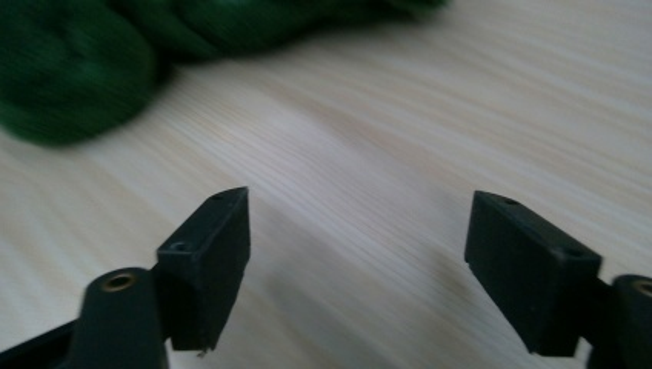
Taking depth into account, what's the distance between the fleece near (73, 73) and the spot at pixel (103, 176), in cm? Around 4.0 centimeters, point to point.
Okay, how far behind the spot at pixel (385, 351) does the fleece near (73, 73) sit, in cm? The fleece near (73, 73) sits 2.6 centimeters further back.
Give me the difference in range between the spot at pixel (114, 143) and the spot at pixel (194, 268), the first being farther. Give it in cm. It's 7.9 centimeters farther away.
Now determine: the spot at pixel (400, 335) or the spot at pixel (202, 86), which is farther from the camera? The spot at pixel (202, 86) is further.
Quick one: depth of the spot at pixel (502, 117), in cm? 14.4 centimeters.
